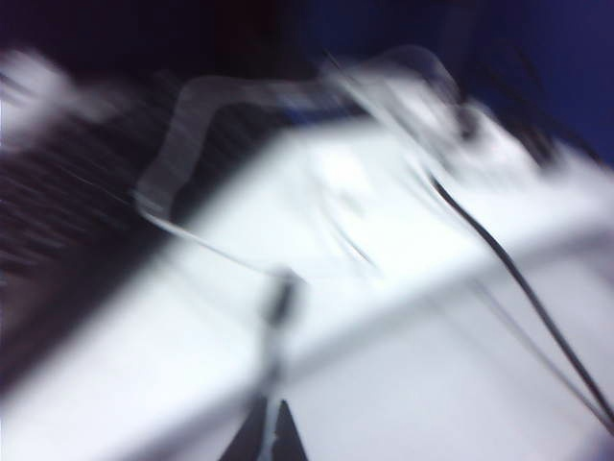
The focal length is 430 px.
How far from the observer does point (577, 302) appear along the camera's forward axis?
0.40 meters

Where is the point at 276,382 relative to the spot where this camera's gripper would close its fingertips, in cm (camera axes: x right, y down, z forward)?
(-1.3, 5.0, 15.9)

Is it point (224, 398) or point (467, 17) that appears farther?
point (467, 17)

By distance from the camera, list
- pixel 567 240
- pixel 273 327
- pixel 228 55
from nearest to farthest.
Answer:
1. pixel 273 327
2. pixel 567 240
3. pixel 228 55

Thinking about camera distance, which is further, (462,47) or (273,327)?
(462,47)

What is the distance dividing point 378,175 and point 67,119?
0.30 m

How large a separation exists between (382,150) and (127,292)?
1.074ft

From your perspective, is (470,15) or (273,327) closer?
(273,327)

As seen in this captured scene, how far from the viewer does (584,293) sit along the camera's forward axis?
0.41 m

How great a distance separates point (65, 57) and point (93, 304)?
36.3 cm

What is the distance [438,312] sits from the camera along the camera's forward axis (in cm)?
37.5

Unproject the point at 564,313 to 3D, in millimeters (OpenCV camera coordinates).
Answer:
(223, 73, 393)

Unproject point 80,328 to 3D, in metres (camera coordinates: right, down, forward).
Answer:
(-0.127, 0.052, 0.236)

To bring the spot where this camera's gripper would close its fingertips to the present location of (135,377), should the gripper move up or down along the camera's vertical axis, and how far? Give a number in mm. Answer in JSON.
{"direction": "down", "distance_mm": 40}

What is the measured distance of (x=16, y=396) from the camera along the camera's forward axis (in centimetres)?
20.8

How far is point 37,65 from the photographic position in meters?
0.41

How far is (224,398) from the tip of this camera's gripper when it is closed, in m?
0.15

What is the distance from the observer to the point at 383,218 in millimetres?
389

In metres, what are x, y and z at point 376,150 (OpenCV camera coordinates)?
(0.070, -0.093, 0.500)

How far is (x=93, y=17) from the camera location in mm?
477

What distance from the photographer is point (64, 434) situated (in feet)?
0.68

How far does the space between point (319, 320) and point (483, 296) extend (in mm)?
189

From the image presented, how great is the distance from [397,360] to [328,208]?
0.464 ft

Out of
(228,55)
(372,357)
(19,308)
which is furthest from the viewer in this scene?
(228,55)

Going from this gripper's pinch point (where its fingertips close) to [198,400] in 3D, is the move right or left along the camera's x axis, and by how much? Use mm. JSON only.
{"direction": "left", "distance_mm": 53}

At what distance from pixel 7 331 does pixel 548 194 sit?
490 millimetres

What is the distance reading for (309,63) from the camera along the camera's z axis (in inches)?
27.38
